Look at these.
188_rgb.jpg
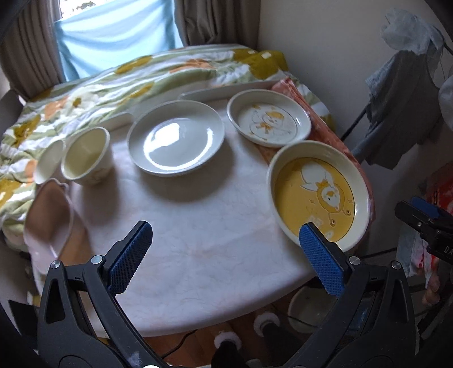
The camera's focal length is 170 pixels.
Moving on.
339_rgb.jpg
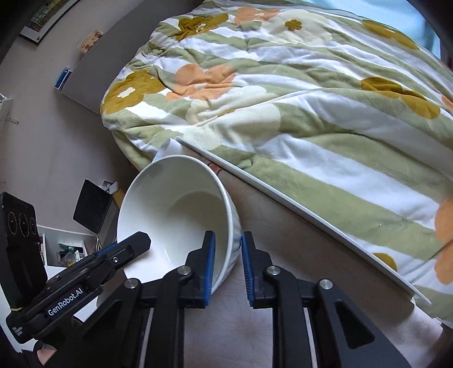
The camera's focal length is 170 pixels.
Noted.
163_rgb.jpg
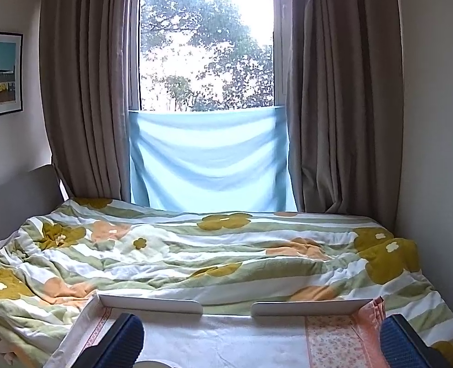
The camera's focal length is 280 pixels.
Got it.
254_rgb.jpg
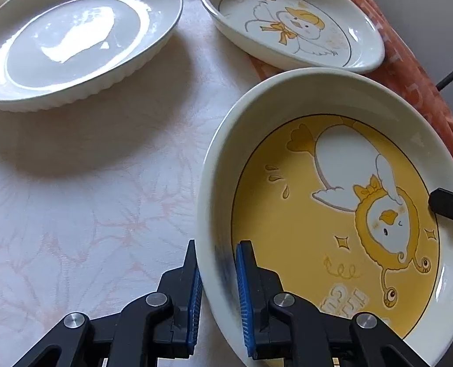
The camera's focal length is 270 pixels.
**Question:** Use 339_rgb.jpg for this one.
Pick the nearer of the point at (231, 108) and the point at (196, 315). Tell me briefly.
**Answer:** It looks like the point at (196, 315) is nearer.

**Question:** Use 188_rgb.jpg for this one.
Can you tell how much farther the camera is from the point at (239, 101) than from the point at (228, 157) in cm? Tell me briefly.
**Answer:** The gap is 5.5 centimetres.

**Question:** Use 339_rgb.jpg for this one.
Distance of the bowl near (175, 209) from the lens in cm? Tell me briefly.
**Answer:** Its depth is about 16.5 centimetres.

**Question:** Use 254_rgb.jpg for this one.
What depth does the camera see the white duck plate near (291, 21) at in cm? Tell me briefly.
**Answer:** 21.8 centimetres or so.

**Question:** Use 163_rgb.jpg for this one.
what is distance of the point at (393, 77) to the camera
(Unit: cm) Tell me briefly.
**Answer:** Estimated at 128.1 centimetres.

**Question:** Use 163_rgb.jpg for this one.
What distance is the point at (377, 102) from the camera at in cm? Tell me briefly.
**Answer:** The depth is 132.1 centimetres.

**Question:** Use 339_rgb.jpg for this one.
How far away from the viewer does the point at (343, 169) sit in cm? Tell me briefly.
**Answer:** It's roughly 26.7 centimetres from the lens.

